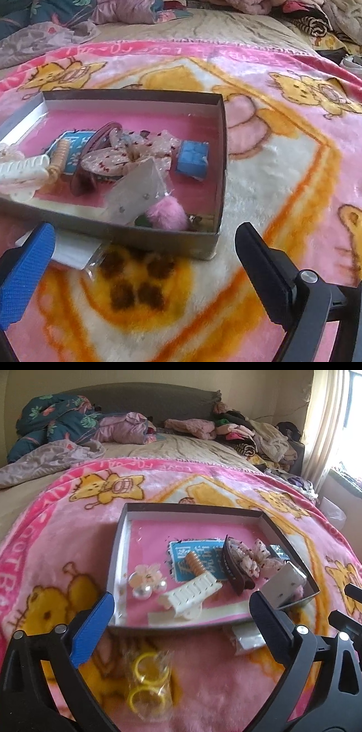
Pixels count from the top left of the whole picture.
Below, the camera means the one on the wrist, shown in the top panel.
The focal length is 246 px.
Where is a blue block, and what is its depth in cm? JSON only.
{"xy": [191, 157], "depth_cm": 24.1}
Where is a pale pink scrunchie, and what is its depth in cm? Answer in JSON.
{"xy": [131, 153], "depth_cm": 26.3}
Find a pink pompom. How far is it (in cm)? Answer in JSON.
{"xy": [167, 214], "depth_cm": 18.5}
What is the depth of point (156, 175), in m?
0.194
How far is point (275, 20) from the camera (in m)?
1.121
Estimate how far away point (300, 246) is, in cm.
17.4
